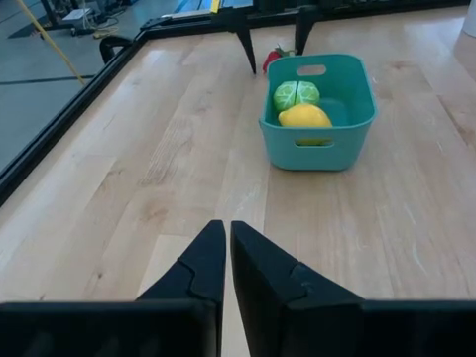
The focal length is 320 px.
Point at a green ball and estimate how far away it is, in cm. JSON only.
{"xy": [295, 93], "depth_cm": 37.0}
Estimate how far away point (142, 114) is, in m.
0.478
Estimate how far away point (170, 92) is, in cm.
51.5
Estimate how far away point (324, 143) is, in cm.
30.3
